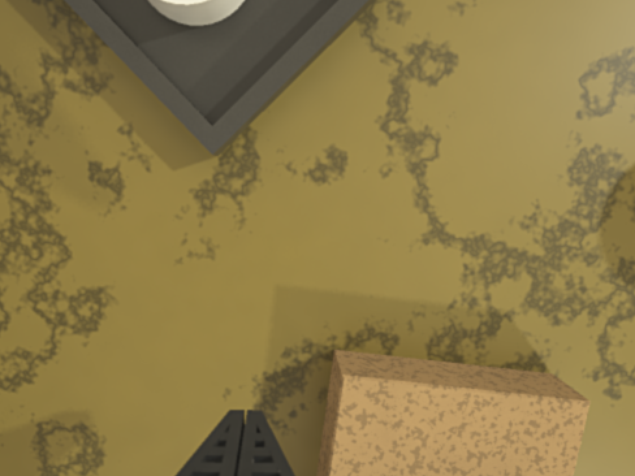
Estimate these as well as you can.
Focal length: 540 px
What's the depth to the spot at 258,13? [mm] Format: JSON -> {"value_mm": 196}
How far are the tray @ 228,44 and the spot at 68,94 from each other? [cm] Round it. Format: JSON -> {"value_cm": 6}
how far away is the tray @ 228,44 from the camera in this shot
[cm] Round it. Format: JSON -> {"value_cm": 20}
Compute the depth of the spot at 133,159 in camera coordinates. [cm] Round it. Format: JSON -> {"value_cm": 20}
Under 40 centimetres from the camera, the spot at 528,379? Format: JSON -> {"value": true}
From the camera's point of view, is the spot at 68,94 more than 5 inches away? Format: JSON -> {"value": true}
